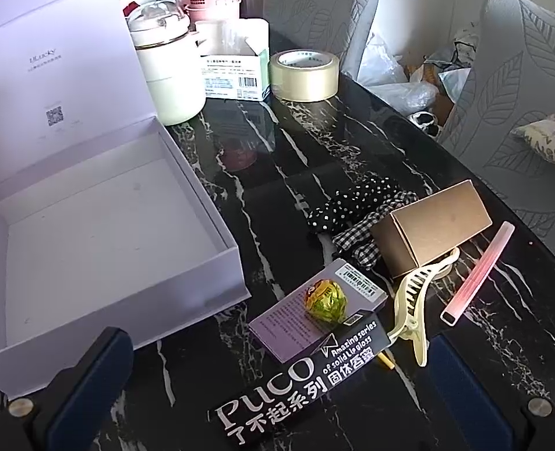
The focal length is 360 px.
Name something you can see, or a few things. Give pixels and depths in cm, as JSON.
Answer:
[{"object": "slim pink stick-shaped box", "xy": [480, 276], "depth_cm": 25.4}, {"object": "yellow-green foil-wrapped ball", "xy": [327, 300], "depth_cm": 21.9}, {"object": "black marble-patterned table", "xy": [337, 159], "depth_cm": 38.8}, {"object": "open white cardboard gift box", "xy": [92, 241], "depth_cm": 31.2}, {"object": "gold rectangular carton", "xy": [436, 229], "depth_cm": 24.9}, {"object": "black lettered lip-gloss box", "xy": [296, 393], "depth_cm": 19.0}]

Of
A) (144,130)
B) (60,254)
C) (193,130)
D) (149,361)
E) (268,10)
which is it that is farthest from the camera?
(268,10)

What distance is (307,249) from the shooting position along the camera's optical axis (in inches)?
11.84

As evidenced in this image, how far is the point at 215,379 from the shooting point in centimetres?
22.4

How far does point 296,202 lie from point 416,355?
0.595 ft

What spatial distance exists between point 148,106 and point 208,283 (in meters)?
0.231

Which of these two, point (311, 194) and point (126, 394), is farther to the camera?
point (311, 194)

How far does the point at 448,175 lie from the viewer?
0.365 meters

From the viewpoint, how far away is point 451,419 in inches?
7.51

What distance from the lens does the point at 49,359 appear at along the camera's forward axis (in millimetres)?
199

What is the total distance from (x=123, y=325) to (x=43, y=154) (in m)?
0.229

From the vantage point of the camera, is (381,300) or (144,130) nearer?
(381,300)

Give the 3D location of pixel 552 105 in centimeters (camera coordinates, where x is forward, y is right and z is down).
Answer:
(38.0, 39.7, -17.4)

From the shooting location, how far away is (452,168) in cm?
37.3

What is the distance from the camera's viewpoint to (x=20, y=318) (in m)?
0.250

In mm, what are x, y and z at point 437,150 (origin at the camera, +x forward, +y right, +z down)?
(399, 195, -92)

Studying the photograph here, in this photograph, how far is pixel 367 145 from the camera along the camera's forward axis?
0.405 m

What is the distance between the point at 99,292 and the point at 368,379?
22.4cm
